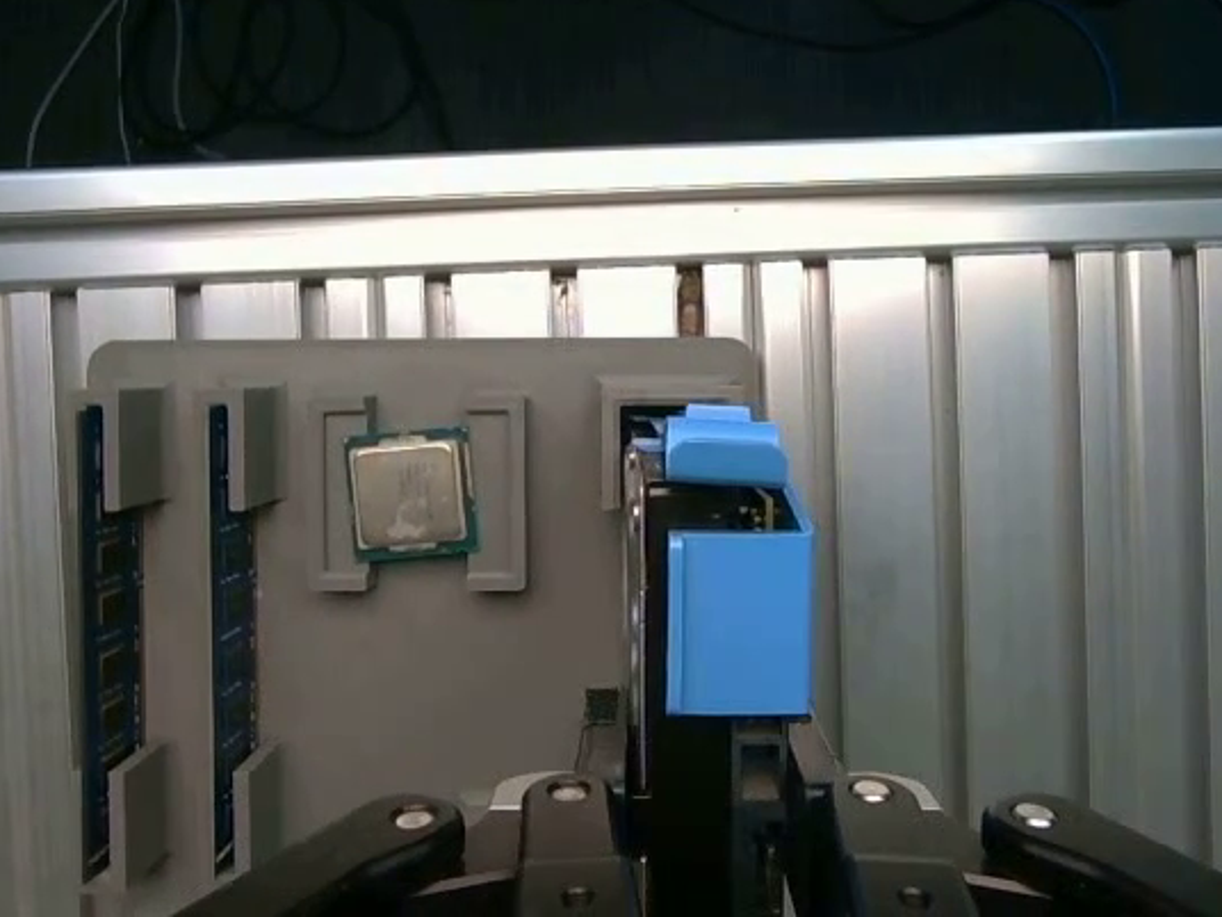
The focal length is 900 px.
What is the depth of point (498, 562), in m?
0.27
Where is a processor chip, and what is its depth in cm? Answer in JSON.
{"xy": [411, 493], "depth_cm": 26.6}
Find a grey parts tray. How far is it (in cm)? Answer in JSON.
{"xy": [420, 676], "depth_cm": 27.8}
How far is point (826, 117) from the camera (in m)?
1.13
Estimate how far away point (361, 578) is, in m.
0.27
